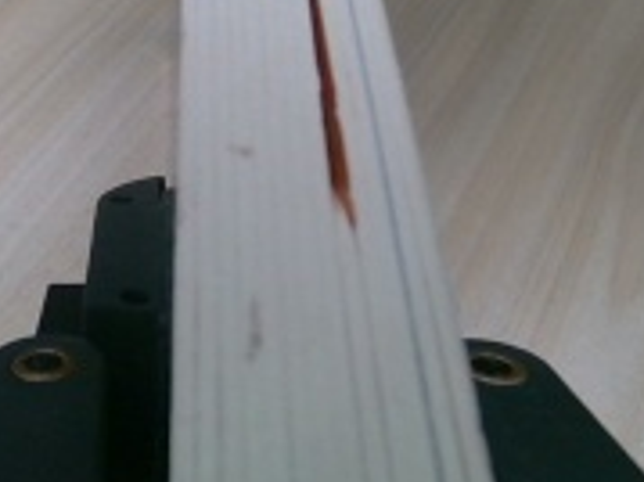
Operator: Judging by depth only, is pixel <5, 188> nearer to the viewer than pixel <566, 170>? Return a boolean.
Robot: true
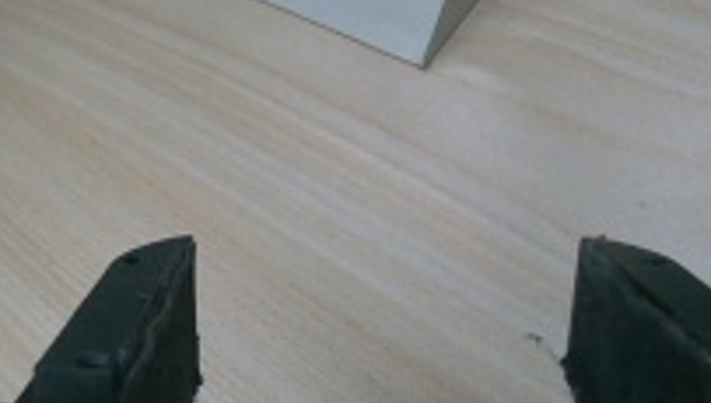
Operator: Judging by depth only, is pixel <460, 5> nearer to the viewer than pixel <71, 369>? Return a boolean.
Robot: false
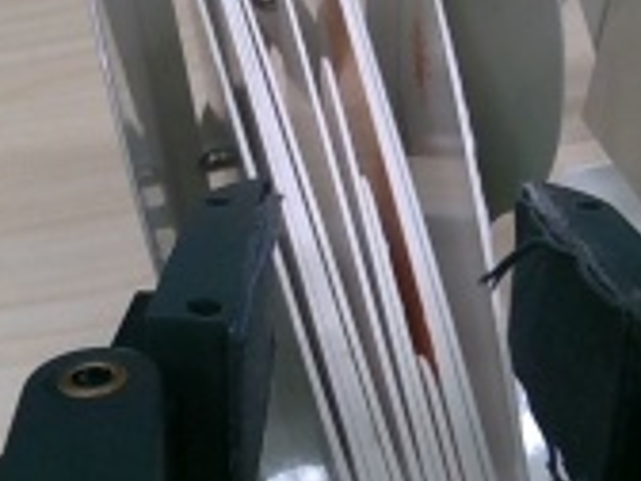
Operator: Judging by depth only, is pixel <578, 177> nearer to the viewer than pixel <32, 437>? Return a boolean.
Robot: false
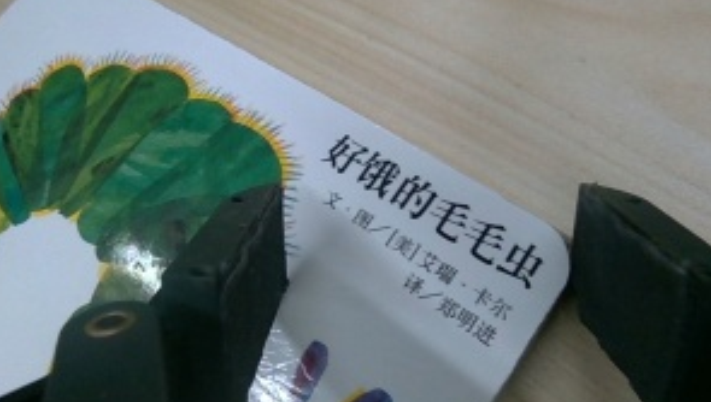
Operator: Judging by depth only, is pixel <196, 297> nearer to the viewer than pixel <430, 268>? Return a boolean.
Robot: true
